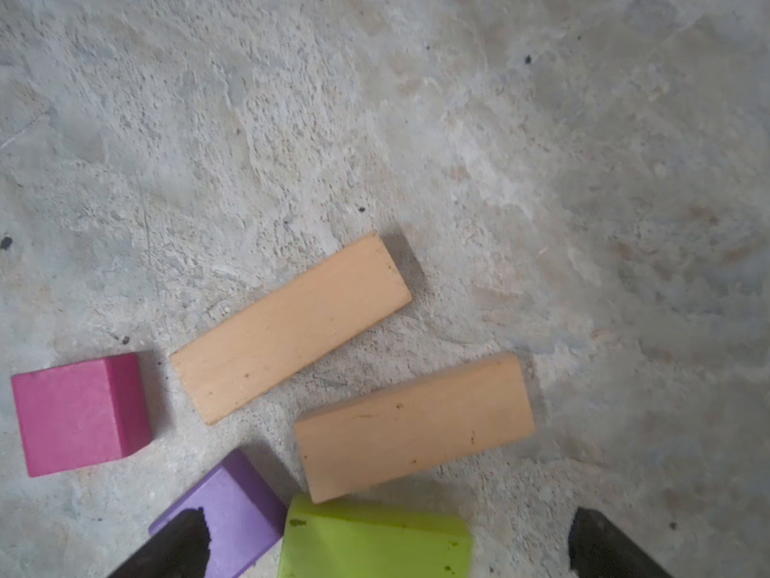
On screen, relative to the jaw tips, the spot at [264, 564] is lower.
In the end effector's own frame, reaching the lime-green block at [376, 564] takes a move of 0 centimeters to the left, 4 centimeters down and 2 centimeters forward.
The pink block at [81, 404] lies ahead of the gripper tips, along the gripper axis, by 3 centimeters.
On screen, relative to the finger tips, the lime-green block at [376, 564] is lower.
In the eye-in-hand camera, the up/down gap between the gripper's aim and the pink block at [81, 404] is 1 centimeter up.
